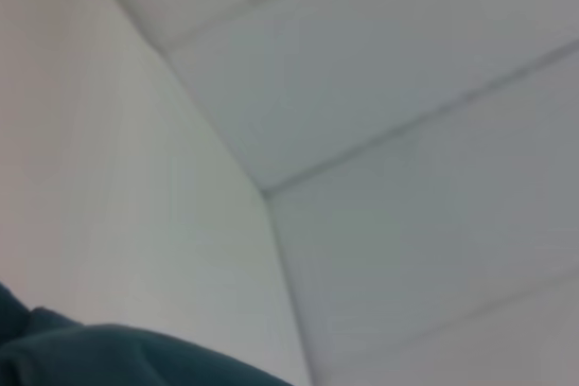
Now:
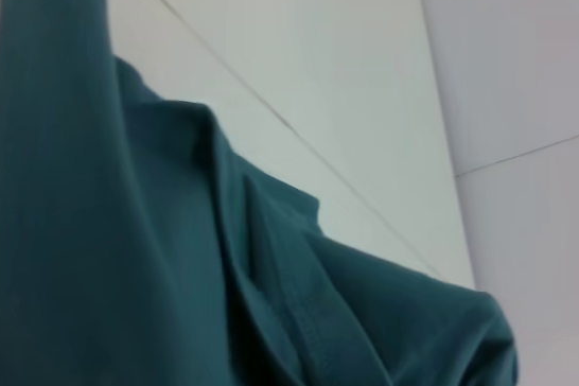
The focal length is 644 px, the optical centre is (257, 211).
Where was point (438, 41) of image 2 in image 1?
[281, 256]
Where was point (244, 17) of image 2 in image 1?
[115, 313]
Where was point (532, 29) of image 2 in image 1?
[353, 247]
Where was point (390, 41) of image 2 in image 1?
[239, 273]
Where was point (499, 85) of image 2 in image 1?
[333, 294]
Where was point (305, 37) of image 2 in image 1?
[165, 306]
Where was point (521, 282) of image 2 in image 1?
out of view
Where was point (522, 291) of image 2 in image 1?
out of view
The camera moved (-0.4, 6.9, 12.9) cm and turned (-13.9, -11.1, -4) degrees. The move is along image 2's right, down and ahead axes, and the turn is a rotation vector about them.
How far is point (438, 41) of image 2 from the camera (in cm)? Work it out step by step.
Match in image 1: (281, 256)
Lens distortion: small
Corrected for the turn = (281, 256) rotated by (13.9, 11.1, 4) degrees = (412, 103)
Parallax in y = 103 − 41 = 62 px
Pixels from centre = 103 − 211 = -108 px
Depth = (focal length × move down − pixels from centre × move ahead) ÷ parallax = (644 × 6.9 − (-108) × 12.9) ÷ 62 = (4443.6 − (-1393.2)) ÷ 62 = 5836.8 ÷ 62 = 94.1 cm
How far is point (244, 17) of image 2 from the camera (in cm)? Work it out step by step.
Match in image 1: (115, 313)
Lens distortion: small
Corrected for the turn = (115, 313) rotated by (13.9, 11.1, 4) degrees = (242, 149)
Parallax in y = 149 − 17 = 132 px
Pixels from centre = 149 − 211 = -62 px
Depth = (focal length × move down − pixels from centre × move ahead) ÷ parallax = (644 × 6.9 − (-62) × 12.9) ÷ 132 = (4443.6 − (-799.8)) ÷ 132 = 5243.4 ÷ 132 = 39.7 cm
